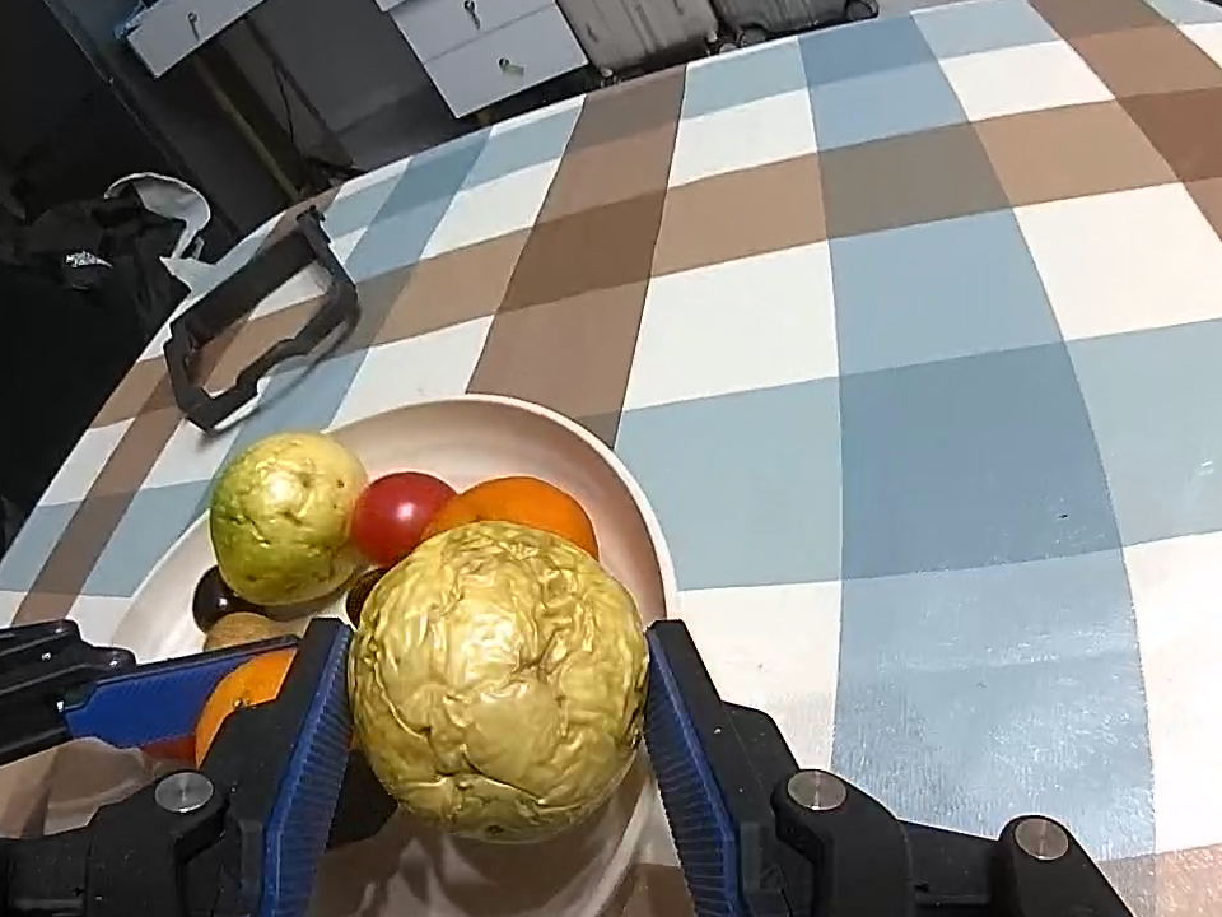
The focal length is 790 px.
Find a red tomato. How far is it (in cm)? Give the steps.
Pixel: (399, 506)
Opposite edges: (361, 553), (425, 473)
Span in pixels = sqrt((425 - 361)^2 + (553 - 473)^2) = 102 px
Actual span ≈ 2.7 cm
Depth = focal length * actual span / span in pixels = 790 * 2.7 / 102 = 20.9 cm
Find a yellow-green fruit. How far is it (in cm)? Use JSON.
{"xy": [498, 661], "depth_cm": 10.4}
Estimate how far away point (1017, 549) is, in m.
0.14
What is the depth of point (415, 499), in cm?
20.5
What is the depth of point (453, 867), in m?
0.15
